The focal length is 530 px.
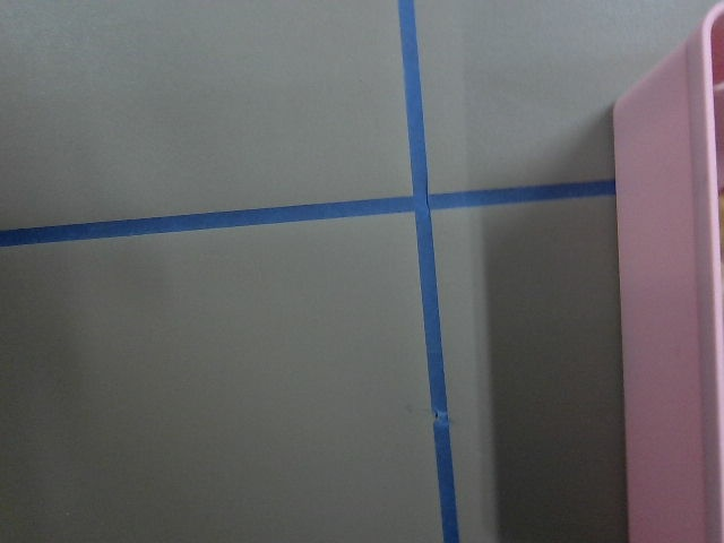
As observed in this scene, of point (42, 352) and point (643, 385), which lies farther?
point (42, 352)

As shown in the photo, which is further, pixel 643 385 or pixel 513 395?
pixel 513 395

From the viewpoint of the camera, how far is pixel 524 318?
1.076 feet

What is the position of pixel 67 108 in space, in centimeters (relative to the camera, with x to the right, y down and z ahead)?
(-18.2, -10.3, 32.4)

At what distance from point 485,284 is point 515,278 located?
0.019 m

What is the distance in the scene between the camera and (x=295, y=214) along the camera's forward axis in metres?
0.326

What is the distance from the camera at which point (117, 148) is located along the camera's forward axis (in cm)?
32.5

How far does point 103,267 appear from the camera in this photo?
0.327 m

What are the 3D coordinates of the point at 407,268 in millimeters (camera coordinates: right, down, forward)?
(28, -4, 327)

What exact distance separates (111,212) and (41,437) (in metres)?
0.148

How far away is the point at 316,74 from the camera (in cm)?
32.4

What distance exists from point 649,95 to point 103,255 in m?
0.325

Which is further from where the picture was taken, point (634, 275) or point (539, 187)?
point (539, 187)

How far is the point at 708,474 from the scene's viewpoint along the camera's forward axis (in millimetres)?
234

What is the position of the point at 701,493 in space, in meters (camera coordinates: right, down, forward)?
(0.156, 0.101, 0.240)

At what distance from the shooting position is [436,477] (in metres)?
0.330

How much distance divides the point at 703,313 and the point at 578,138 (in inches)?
5.46

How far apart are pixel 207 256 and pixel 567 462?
25.9 centimetres

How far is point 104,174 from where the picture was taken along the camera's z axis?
32.5 cm

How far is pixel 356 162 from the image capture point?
1.068ft
